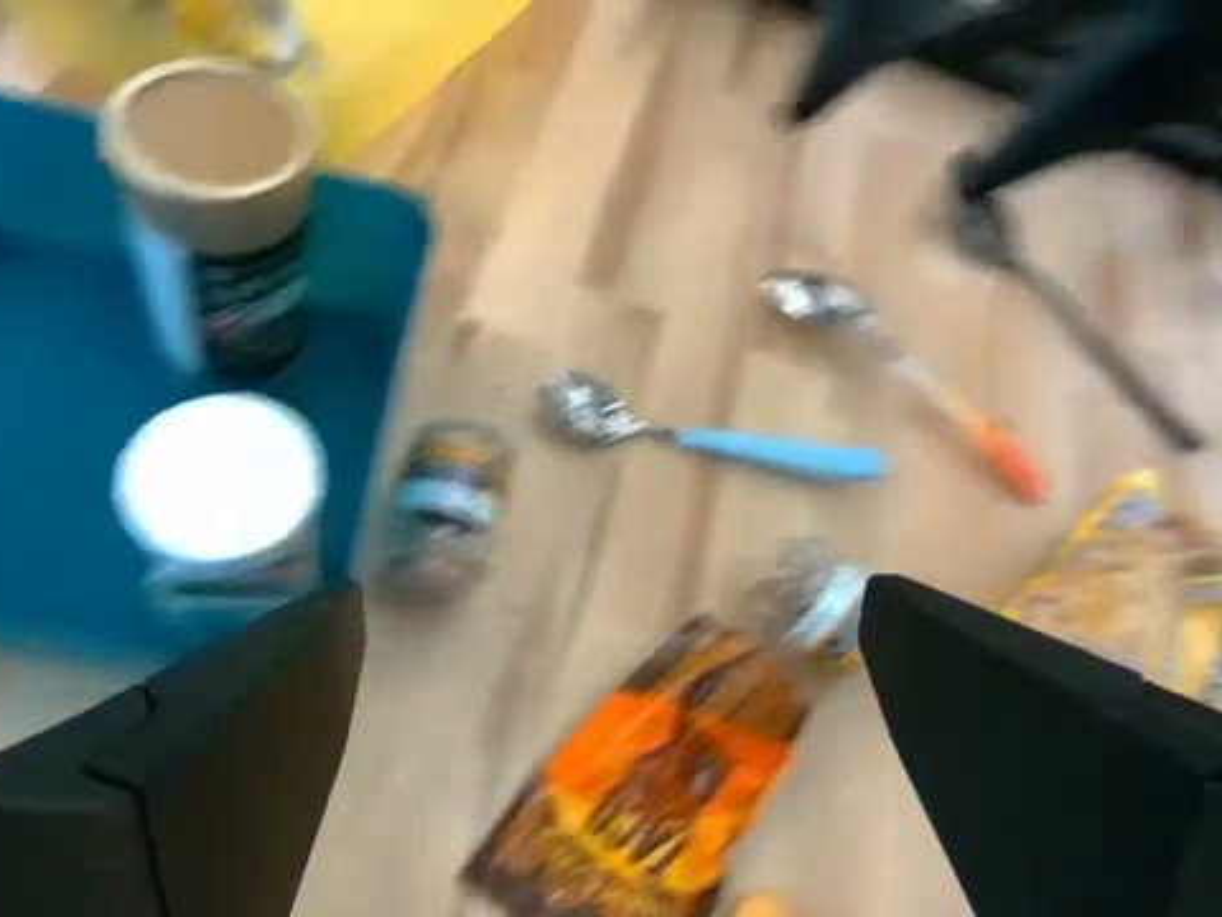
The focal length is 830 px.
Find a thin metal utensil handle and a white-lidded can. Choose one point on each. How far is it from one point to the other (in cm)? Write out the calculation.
Thin metal utensil handle: pixel (1050, 291), depth: about 47.1 cm
White-lidded can: pixel (217, 469), depth: about 19.7 cm
Difference across the image: about 38.5 cm
Depth difference = 47.1 - 19.7 = 27.4 cm
Distance = sqrt(difference across the image^2 + depth difference^2) = sqrt(38.5^2 + 27.4^2) = 47.3 cm
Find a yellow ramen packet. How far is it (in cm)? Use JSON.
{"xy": [1146, 589], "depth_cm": 33.0}
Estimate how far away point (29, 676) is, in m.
0.267
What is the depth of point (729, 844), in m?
0.280
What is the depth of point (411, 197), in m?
0.304
